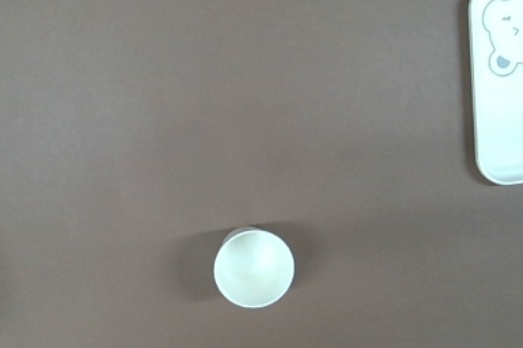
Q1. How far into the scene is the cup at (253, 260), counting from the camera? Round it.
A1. 54 cm

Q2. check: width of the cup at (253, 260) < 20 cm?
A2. Yes

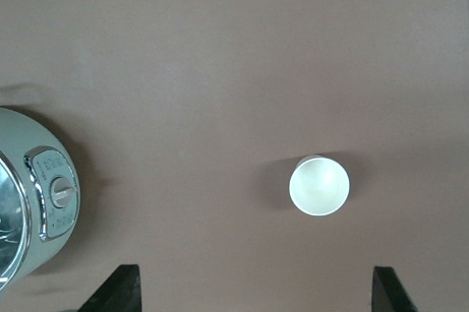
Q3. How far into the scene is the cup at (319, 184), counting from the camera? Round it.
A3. 54 cm

